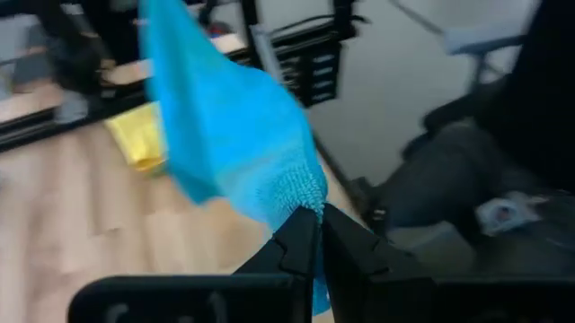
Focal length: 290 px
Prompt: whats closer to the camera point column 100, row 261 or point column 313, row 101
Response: Point column 100, row 261, it seems.

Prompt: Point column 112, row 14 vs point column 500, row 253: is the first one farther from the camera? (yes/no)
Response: yes

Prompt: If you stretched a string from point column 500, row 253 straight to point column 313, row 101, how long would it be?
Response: Best guess: 58.6 cm.

